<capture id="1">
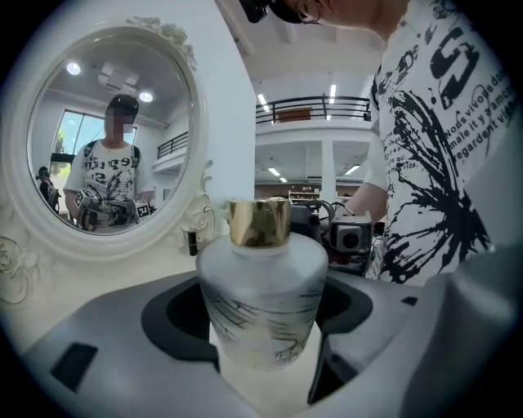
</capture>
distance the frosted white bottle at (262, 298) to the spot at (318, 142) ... 323cm
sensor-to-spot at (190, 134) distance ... 37cm
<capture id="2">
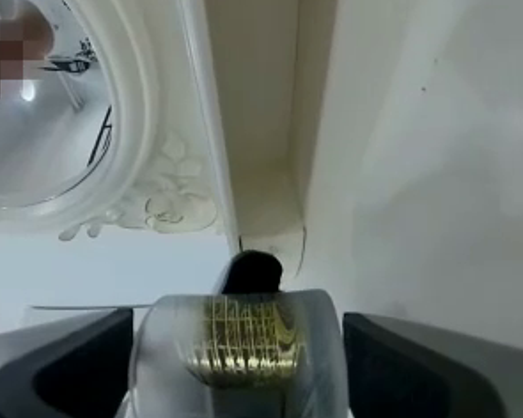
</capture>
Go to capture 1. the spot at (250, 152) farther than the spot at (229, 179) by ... 30cm
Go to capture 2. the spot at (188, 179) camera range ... 36cm
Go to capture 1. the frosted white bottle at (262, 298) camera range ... 6cm
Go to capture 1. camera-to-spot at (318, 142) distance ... 253cm
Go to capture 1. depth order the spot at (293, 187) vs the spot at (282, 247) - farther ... the spot at (293, 187)
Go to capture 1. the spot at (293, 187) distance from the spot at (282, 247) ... 450cm
